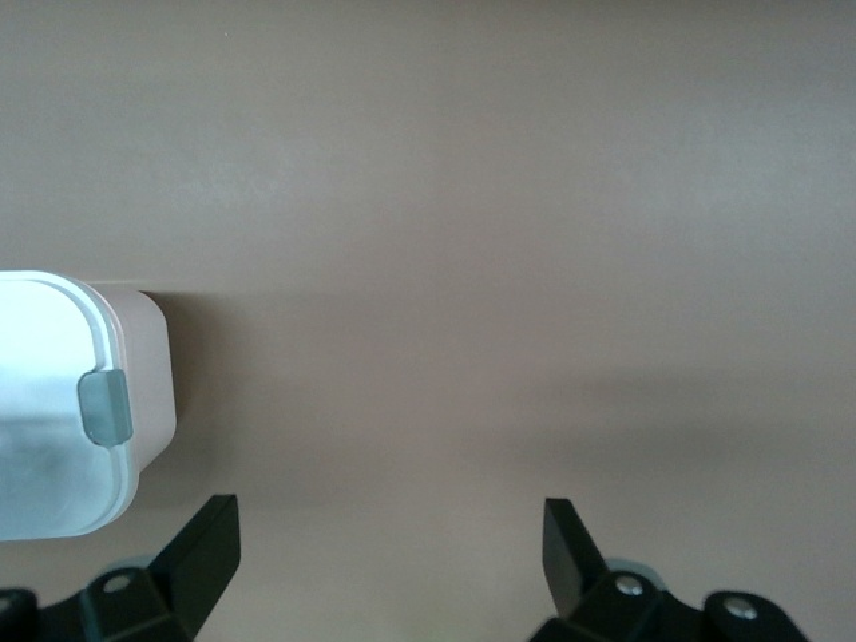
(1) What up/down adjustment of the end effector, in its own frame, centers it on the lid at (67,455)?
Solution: Down: 8.9 centimeters
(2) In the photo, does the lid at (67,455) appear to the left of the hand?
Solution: Yes
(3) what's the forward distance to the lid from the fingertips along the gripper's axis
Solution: Roughly 27.9 centimeters
